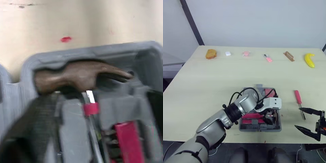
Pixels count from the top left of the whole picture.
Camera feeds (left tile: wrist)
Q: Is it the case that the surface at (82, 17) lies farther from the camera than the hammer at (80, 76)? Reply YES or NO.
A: YES.
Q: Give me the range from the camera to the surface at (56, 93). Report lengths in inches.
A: 4.0in.
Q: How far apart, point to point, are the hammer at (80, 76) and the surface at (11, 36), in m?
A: 0.069m.
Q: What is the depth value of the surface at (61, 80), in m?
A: 0.099m.
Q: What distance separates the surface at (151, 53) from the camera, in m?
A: 0.107m.
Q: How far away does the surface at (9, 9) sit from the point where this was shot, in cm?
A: 11.9cm.
